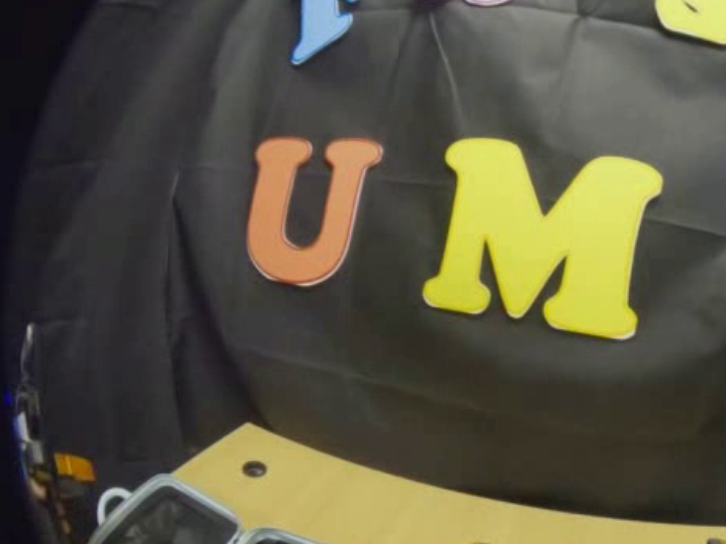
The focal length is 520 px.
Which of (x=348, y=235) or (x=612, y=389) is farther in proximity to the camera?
(x=348, y=235)

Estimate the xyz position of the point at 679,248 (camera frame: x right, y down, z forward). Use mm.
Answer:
(481, -52, 645)

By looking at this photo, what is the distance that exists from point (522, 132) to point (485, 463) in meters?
0.66

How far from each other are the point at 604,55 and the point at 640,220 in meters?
0.36

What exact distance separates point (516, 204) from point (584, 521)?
632 mm

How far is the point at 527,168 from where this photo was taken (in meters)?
0.77

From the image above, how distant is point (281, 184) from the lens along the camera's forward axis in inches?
40.63

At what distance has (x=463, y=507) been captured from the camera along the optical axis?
76.3cm

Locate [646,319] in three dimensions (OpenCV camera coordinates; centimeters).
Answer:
(43.5, 8.0, 66.4)

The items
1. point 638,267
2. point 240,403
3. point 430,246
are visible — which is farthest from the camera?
point 240,403

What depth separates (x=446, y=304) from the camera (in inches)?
32.07

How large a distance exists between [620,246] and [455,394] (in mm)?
397

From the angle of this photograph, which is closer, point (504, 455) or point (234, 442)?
point (504, 455)

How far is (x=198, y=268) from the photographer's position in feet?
3.73

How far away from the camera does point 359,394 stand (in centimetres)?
93.1

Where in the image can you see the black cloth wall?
[569, 383]

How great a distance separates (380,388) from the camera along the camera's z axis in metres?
0.90

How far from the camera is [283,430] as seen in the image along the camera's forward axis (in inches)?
40.81
